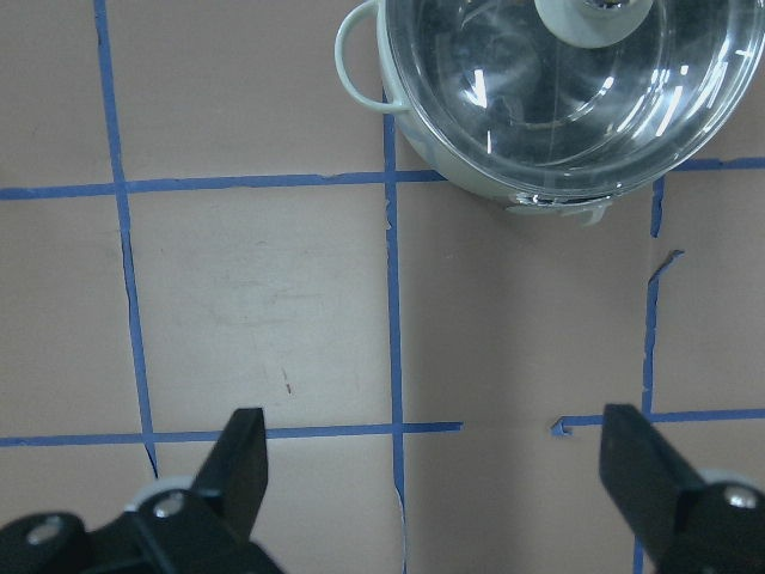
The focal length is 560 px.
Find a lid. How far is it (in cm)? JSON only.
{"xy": [558, 120], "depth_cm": 43.7}
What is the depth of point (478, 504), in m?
0.55
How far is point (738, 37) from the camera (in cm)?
35.8
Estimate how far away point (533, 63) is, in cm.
43.5
